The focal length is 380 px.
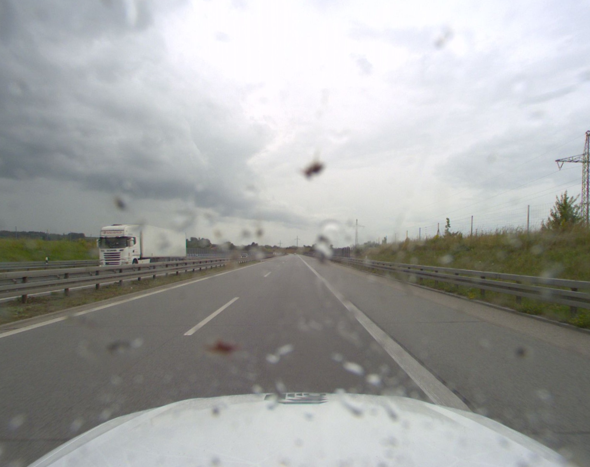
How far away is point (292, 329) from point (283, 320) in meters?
0.87

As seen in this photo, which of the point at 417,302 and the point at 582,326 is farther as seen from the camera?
the point at 417,302

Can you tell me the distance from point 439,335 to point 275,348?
3.06m

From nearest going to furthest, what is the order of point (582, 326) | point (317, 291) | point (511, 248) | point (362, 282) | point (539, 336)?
point (539, 336) < point (582, 326) < point (317, 291) < point (511, 248) < point (362, 282)

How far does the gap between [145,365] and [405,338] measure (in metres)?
4.21

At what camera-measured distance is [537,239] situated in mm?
14995

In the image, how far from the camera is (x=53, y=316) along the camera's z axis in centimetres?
970

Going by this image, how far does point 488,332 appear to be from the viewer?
23.0 ft

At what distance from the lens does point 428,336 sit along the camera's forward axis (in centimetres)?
659

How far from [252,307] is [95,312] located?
422 cm

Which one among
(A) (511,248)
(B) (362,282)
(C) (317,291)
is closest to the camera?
(C) (317,291)

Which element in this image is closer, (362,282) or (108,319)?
(108,319)

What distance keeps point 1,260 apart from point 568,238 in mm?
37314

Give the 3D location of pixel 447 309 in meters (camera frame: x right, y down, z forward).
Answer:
(3.92, 1.95, 9.73)

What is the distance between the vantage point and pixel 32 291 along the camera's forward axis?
1046cm

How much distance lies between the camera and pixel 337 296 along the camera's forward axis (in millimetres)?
12759

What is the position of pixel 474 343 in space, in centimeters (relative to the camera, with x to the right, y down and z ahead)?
(290, 177, 609)

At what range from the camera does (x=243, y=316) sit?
9.01m

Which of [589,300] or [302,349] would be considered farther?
[589,300]

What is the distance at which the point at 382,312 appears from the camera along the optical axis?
9351mm

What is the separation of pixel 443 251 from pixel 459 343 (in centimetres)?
1837

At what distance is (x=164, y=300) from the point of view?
39.8 feet

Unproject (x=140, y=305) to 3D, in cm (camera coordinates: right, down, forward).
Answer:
(-473, 216, 1134)
